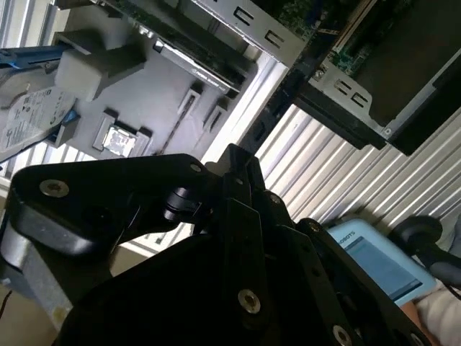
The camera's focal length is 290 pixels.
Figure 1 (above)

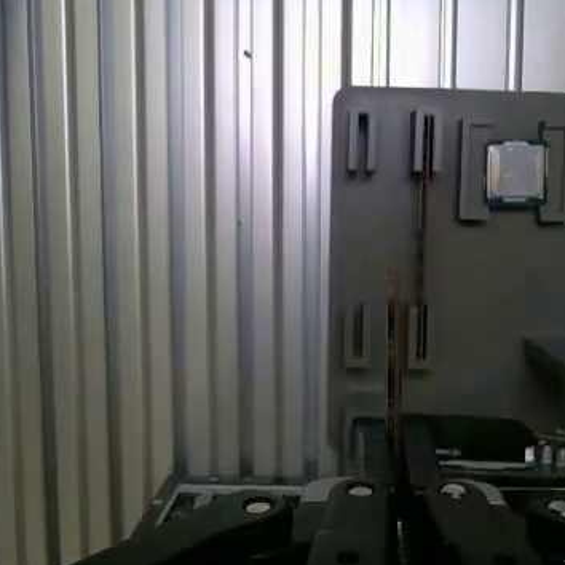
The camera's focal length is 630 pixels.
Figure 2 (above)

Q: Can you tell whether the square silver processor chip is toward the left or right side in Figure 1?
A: left
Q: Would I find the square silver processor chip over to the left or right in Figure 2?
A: right
